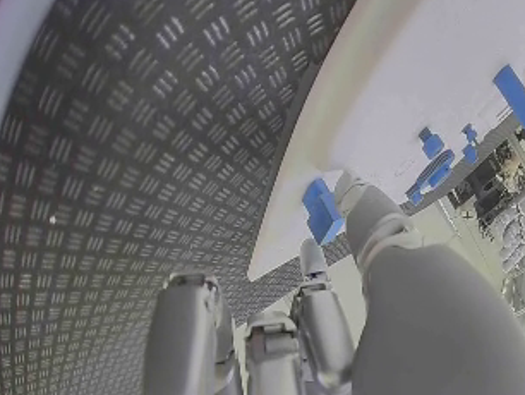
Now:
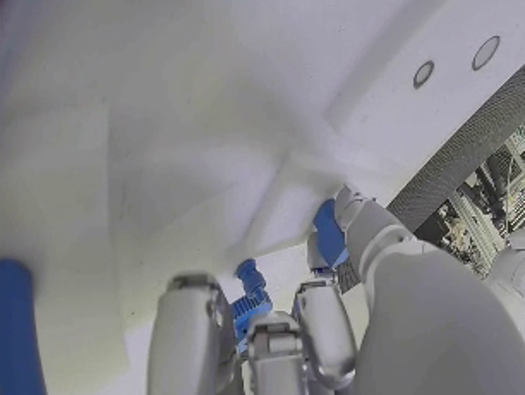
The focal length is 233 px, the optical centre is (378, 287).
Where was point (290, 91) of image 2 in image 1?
out of view
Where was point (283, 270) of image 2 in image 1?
[461, 141]
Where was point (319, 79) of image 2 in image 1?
out of view
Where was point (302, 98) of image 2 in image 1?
out of view
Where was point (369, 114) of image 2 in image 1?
out of view
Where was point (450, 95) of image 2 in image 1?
out of view
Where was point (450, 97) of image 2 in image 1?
out of view
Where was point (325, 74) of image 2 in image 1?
out of view
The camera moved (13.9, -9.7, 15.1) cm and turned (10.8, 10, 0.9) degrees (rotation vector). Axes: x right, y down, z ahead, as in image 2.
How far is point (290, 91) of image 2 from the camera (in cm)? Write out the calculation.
In image 1: out of view, so can't triangulate
Depth by eye ~ 6.3 cm
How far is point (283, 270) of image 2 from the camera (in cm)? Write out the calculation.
In image 1: (461, 141)
Lens distortion: too large to triangulate
Depth by eye ~ 18.4 cm
